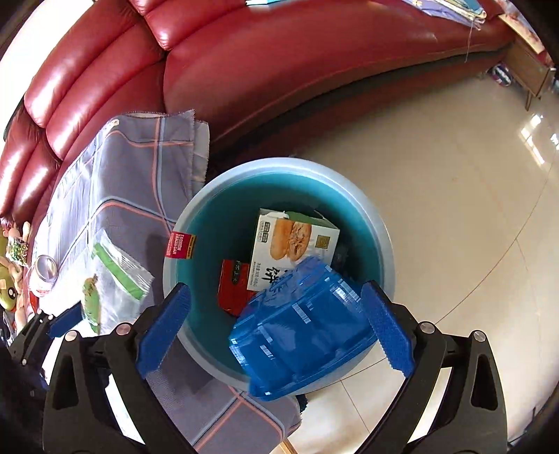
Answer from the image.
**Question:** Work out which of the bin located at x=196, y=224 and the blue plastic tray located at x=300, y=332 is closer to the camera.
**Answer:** the blue plastic tray

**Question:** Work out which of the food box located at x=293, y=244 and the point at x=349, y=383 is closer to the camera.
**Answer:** the food box located at x=293, y=244

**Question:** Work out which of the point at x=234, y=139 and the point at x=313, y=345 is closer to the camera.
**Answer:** the point at x=313, y=345

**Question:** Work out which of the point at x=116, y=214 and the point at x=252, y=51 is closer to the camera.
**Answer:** the point at x=116, y=214

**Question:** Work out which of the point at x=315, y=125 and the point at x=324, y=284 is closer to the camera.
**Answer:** the point at x=324, y=284

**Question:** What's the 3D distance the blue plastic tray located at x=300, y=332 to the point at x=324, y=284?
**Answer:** 0.037 m

